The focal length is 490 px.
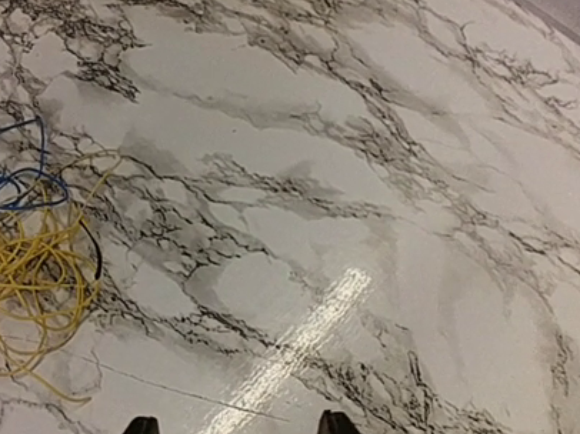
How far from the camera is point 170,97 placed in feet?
1.124

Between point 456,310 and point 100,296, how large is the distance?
0.216 m

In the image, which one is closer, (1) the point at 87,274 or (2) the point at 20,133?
(1) the point at 87,274

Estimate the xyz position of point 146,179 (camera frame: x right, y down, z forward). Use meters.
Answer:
(-0.094, -0.025, 0.314)

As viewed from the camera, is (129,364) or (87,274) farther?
(87,274)

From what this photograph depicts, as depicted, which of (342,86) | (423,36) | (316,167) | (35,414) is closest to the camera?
(35,414)

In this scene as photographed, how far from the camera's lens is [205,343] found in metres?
0.273

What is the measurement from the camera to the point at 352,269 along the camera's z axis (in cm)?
29.6

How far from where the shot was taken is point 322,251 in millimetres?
300

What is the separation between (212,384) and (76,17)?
32.4 centimetres

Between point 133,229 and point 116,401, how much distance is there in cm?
10.8

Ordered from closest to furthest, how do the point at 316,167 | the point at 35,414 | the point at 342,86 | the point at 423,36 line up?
the point at 35,414
the point at 316,167
the point at 342,86
the point at 423,36

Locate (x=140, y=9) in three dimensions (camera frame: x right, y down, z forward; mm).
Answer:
(-125, -178, 381)

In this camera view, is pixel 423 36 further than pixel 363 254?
Yes

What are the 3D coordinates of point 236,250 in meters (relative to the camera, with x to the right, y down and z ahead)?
(-0.032, 0.020, 0.297)

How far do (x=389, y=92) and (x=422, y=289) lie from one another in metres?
0.149

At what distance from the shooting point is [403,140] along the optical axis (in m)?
0.336

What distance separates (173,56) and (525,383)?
1.111 ft

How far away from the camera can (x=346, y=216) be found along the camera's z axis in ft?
1.017

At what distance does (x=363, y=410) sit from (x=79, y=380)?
0.163m

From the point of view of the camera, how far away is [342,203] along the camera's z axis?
1.028ft

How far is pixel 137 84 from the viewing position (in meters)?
0.346

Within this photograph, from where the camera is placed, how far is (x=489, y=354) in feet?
0.909
